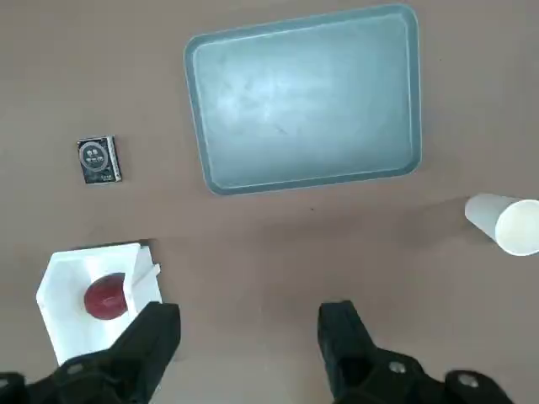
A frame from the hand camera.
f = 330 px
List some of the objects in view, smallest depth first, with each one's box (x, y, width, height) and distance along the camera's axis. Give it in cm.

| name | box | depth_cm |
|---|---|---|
| white cup | [465, 194, 74, 62] | 43.4 |
| teal plastic tray | [184, 5, 237, 189] | 50.8 |
| small black box | [77, 136, 44, 47] | 52.9 |
| dark red ball | [83, 273, 44, 47] | 54.4 |

